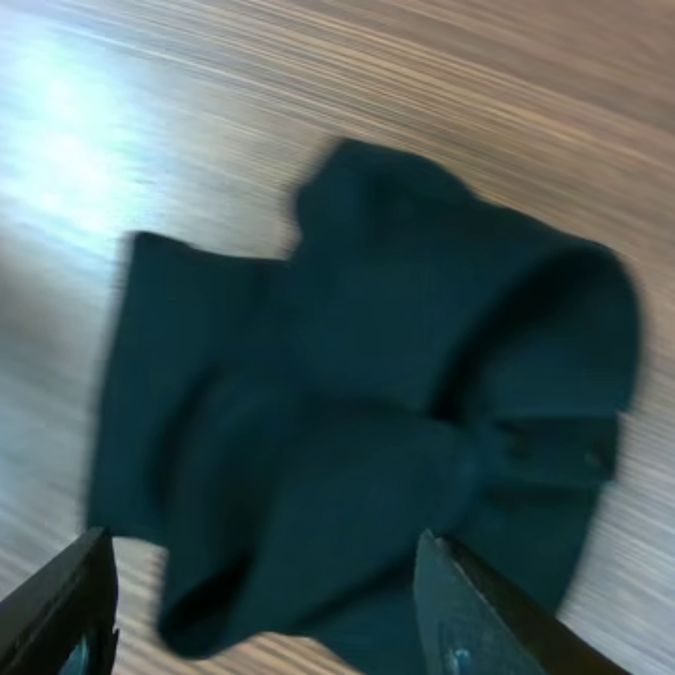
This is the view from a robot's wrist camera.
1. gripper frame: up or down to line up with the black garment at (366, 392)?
Down.
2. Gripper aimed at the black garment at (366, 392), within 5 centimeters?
No.
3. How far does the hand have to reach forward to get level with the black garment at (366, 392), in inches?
6.8 inches.
